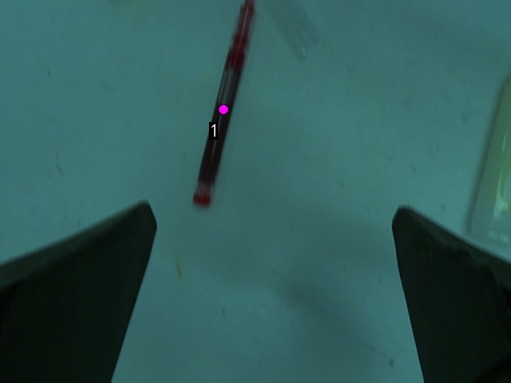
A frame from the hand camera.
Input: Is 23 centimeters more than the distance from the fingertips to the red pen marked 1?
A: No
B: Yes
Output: B
